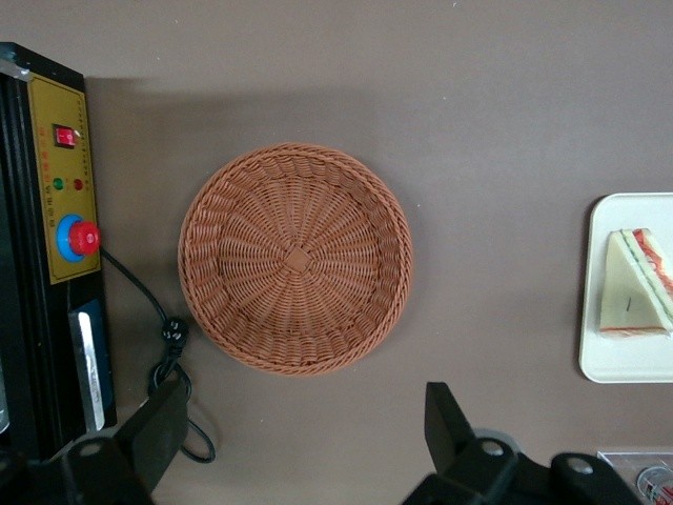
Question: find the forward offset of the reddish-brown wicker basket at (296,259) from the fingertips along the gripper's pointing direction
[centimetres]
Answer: 38.3 cm

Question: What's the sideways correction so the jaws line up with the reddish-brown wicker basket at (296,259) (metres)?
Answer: 0.043 m to the left

